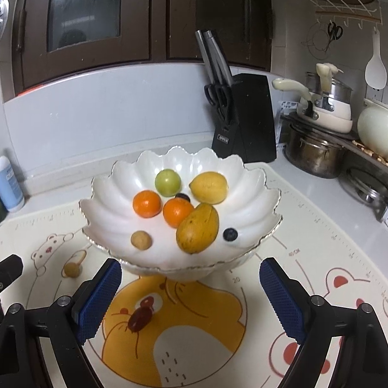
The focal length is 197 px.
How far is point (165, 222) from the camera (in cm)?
30.6
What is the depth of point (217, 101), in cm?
38.7
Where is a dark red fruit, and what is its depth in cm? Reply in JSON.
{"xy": [140, 317], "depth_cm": 17.8}
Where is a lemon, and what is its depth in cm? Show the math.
Location: (208, 187)
Opposite edges: (192, 194), (227, 182)
Size in pixels = √((227 − 192)² + (194 − 182)²) = 37 px
True size ≈ 6.1 cm
Distance = focal length × true size / size in pixels = 197 × 6.1 / 37 = 32.5 cm
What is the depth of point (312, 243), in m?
0.275
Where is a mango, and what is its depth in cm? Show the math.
Location: (198, 229)
Opposite edges: (186, 217), (212, 243)
Size in pixels = √((212 − 186)² + (243 − 217)²) = 37 px
True size ≈ 4.8 cm
Distance = focal length × true size / size in pixels = 197 × 4.8 / 37 = 25.6 cm
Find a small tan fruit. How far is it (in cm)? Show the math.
Location: (141, 239)
Opposite edges: (133, 233), (150, 247)
Size in pixels = √((150 − 133)² + (247 − 233)²) = 22 px
True size ≈ 2.9 cm
Distance = focal length × true size / size in pixels = 197 × 2.9 / 22 = 26.0 cm
